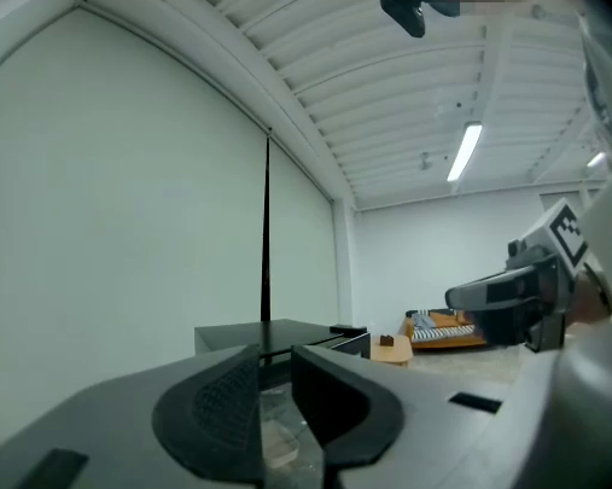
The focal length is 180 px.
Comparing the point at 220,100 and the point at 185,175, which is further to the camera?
the point at 220,100

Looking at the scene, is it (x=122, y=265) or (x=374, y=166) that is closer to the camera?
(x=122, y=265)

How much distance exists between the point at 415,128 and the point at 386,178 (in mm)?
1178

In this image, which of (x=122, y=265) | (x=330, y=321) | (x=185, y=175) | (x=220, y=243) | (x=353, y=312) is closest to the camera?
(x=122, y=265)

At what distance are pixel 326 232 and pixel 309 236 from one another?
67.8cm

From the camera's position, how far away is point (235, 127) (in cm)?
119.2

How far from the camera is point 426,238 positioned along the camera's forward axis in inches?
133.41

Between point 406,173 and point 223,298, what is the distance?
3378mm

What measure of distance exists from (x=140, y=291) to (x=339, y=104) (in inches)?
88.92

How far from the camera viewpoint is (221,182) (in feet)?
3.310

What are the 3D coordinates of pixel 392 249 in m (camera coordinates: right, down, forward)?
(1.769, 0.084, 3.614)

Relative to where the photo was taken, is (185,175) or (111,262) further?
(185,175)

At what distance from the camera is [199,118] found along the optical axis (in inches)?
34.82

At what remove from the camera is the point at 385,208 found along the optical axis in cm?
382.9

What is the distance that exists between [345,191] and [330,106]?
63.34 inches

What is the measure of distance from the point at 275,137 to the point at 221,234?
4.072ft

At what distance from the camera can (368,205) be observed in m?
3.823

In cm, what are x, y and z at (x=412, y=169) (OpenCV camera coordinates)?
(180.5, -126.0, 283.8)

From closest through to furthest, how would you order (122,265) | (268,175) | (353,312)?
(122,265) → (268,175) → (353,312)

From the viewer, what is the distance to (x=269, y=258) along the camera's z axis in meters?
1.328

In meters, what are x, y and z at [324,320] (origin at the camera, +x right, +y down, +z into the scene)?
(0.242, 0.943, 2.171)

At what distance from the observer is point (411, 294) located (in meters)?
3.305

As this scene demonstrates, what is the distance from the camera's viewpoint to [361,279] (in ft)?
12.199
